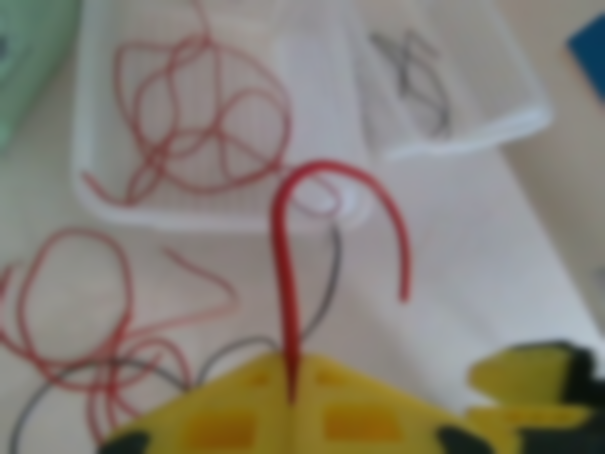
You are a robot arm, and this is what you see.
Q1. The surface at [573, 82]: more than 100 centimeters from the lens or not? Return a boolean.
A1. False

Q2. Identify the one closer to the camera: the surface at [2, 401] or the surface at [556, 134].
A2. surface at [2, 401]

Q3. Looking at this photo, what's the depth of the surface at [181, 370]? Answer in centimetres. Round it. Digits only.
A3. 43

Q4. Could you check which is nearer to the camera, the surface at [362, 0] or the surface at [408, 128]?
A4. surface at [408, 128]

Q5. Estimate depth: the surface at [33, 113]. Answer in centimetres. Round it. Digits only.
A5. 45

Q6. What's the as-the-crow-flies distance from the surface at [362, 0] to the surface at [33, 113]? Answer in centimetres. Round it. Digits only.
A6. 49

